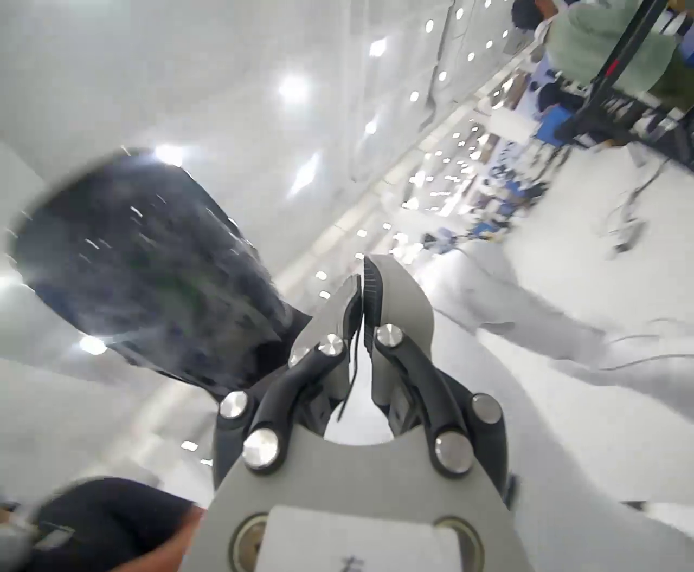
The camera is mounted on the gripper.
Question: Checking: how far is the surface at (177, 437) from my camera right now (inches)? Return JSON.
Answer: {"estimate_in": 120.7}

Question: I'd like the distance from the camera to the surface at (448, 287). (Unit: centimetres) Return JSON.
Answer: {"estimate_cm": 34.1}

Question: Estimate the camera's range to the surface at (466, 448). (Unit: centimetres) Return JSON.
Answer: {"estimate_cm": 6.0}

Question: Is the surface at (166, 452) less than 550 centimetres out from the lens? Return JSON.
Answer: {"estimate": true}

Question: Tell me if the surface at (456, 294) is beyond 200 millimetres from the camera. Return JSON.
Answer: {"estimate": true}

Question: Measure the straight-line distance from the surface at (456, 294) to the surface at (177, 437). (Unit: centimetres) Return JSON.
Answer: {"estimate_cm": 411.3}

